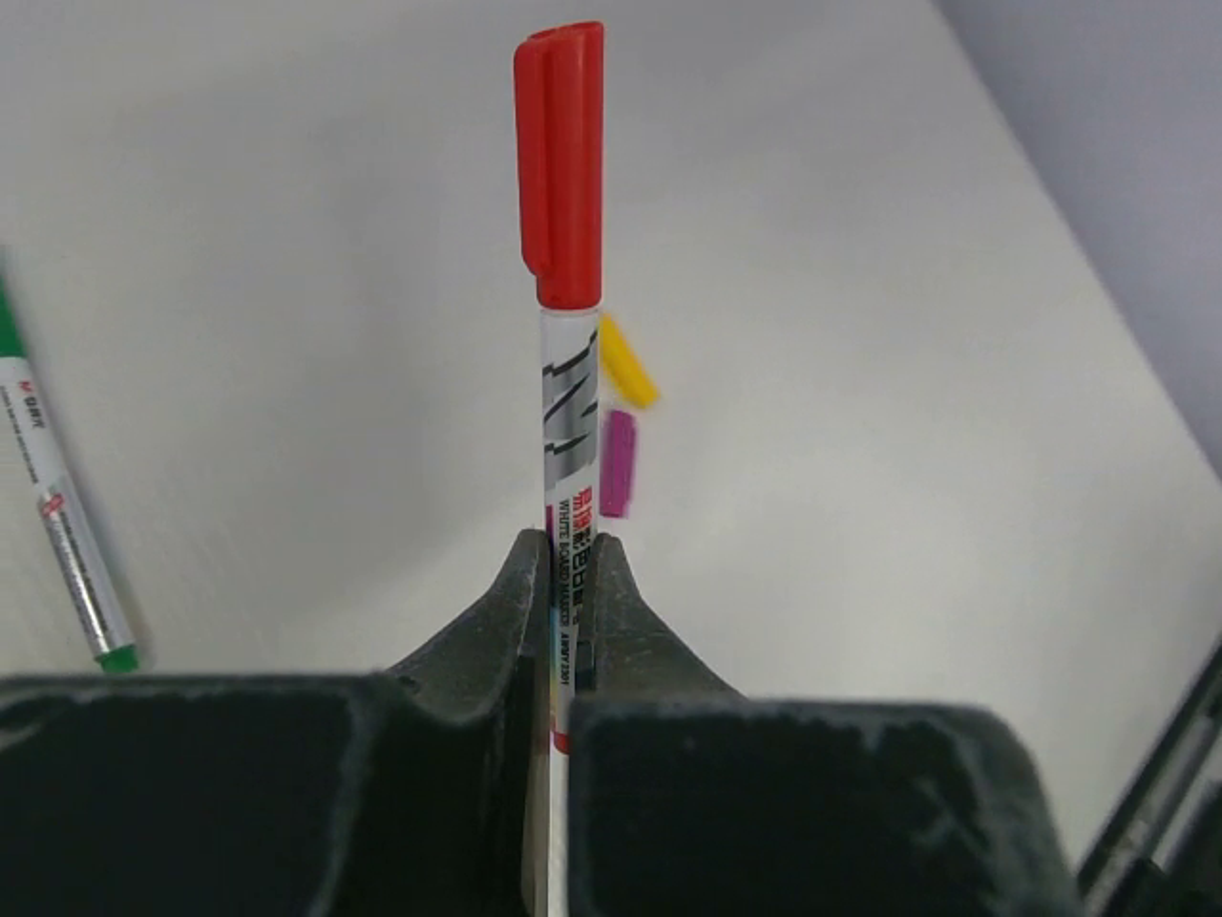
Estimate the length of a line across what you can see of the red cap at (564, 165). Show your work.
True size: about 1.2 cm
Opposite edges: (518, 165), (600, 165)
Size in the image = 600 - 518 = 82 px
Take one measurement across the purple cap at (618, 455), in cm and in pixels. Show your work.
True size: about 4.2 cm
Opposite edges: (614, 517), (621, 412)
Size in the image = sqrt((621 - 614)^2 + (517 - 412)^2) = 105 px
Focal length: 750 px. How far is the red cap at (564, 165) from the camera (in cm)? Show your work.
Distance from the camera = focal length * true size / size in the image = 750 * 1.2 / 82 = 11.0 cm
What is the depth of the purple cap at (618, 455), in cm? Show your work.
Distance from the camera = focal length * true size / size in the image = 750 * 4.2 / 105 = 30.0 cm
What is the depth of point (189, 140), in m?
0.261
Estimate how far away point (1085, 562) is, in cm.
41.1
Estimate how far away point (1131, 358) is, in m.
0.474
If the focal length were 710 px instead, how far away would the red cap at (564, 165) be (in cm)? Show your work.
Distance from the camera = focal length * true size / size in the image = 710 * 1.2 / 82 = 10.4 cm
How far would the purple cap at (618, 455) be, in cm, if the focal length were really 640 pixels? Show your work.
Distance from the camera = focal length * true size / size in the image = 640 * 4.2 / 105 = 25.6 cm
